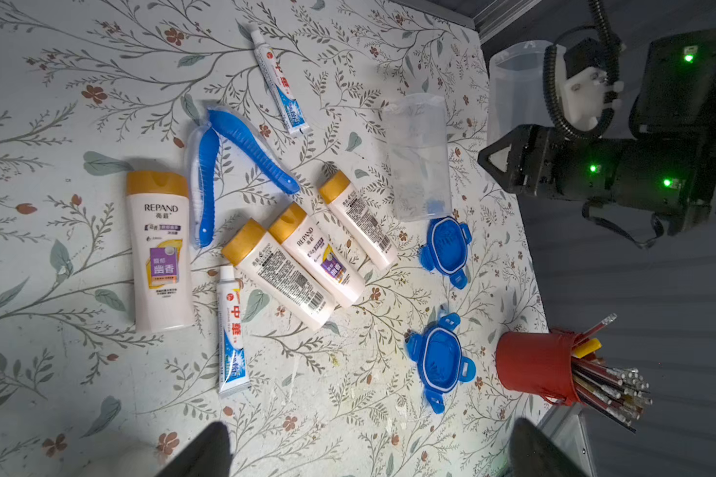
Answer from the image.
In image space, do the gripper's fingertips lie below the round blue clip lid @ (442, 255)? Yes
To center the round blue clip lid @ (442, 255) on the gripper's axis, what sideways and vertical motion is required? Right 11.6 cm, down 13.8 cm
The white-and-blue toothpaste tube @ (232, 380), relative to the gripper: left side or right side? Left
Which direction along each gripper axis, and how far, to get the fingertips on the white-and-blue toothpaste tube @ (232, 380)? Left 11.5 cm, down 13.4 cm, forward 14.3 cm
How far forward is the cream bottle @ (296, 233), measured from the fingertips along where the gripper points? Approximately 23.4 cm
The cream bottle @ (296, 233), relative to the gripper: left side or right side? Left
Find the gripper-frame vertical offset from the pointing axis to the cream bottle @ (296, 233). Down 4.4 cm
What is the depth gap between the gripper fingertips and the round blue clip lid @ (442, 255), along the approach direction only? Approximately 36.8 cm
